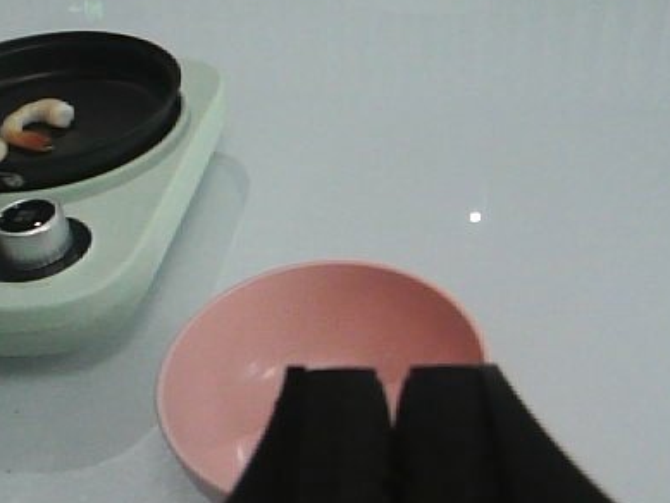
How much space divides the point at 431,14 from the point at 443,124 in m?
0.206

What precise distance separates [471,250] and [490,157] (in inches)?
4.13

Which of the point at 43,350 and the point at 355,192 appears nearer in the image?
the point at 43,350

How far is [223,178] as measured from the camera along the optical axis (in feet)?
1.876

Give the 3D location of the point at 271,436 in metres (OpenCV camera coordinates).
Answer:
(-0.007, 0.021, 0.097)

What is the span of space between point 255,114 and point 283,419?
55.5 cm

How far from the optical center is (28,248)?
0.403 meters

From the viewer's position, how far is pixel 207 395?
0.380 m

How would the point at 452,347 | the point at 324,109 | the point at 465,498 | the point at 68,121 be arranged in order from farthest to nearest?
the point at 324,109 → the point at 68,121 → the point at 452,347 → the point at 465,498

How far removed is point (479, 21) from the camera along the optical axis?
0.757 metres

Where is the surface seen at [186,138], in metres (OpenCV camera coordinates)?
(-0.087, -0.067, 0.501)

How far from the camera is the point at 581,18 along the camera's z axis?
0.754 m

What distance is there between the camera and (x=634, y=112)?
2.017 feet

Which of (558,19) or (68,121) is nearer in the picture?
(68,121)

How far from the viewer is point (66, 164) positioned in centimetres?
46.0

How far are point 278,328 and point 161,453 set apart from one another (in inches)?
2.97

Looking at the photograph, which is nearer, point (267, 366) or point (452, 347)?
point (452, 347)

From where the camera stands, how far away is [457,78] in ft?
2.209

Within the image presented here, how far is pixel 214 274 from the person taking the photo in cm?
49.2

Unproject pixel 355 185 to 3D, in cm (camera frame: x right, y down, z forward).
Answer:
(1.4, -4.4, 55.7)

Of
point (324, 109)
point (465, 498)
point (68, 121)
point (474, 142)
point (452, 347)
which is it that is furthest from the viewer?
point (324, 109)

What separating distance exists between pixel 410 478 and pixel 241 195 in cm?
47.2

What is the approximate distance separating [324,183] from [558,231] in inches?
6.13
